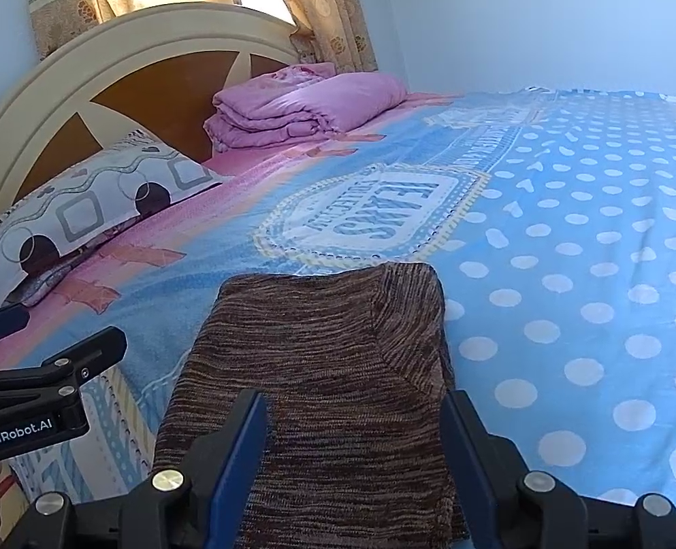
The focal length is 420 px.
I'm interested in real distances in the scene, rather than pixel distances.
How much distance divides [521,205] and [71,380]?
20.25 inches

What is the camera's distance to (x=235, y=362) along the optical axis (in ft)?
1.019

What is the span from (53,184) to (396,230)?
2.222 feet

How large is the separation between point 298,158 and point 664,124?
864 millimetres

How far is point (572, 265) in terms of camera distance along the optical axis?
36.9 cm

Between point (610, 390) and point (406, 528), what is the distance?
169 mm

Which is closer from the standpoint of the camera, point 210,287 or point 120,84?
point 210,287

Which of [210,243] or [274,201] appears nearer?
[210,243]

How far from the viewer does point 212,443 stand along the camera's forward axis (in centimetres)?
9.0

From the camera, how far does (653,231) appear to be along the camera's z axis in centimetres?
37.3

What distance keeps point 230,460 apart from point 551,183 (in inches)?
23.25

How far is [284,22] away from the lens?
138.4 cm

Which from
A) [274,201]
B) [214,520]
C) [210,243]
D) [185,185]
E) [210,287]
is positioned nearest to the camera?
[214,520]

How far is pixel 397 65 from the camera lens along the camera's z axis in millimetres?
2192

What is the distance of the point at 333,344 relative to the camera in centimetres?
30.5

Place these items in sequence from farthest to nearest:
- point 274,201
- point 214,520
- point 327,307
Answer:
point 274,201
point 327,307
point 214,520

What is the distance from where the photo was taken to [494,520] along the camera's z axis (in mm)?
66

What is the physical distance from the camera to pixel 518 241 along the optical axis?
43.1cm

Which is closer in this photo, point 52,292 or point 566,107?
point 52,292

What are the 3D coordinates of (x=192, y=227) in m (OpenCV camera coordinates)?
(-0.248, -0.081, 0.679)

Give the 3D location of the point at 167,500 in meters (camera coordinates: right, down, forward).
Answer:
(-0.034, 0.043, 0.068)

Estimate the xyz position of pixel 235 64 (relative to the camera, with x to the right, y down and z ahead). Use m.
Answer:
(-0.353, -0.720, 1.267)

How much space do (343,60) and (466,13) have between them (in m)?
0.898
